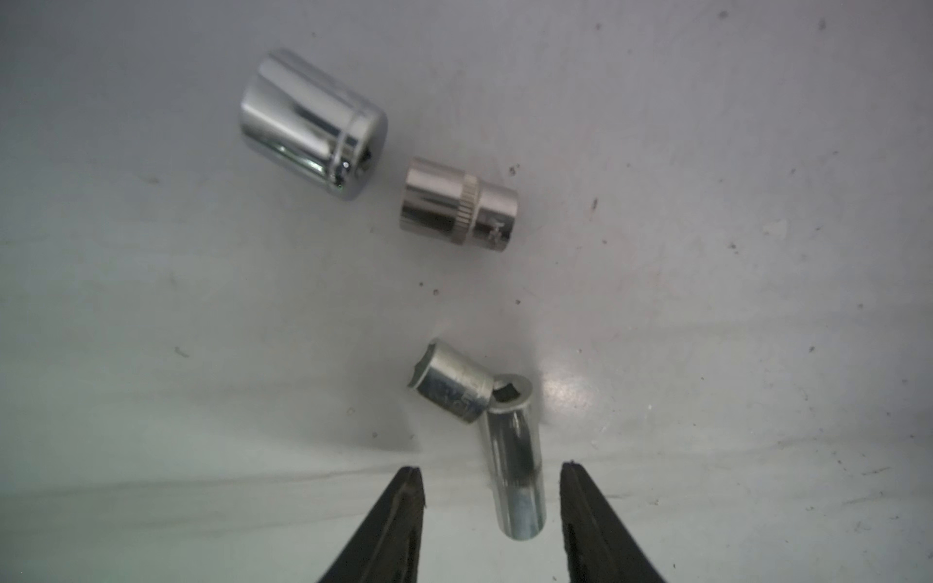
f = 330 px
Which direction, left or right, in the image should the short shiny steel socket at x=309, y=124 be carried to place it onto the short silver socket at x=452, y=381? -> Right.
A lid slides in horizontally and hides the short shiny steel socket at x=309, y=124 only after hiding the short silver socket at x=452, y=381. From which side of the image does it enter: right or left? -> Right.
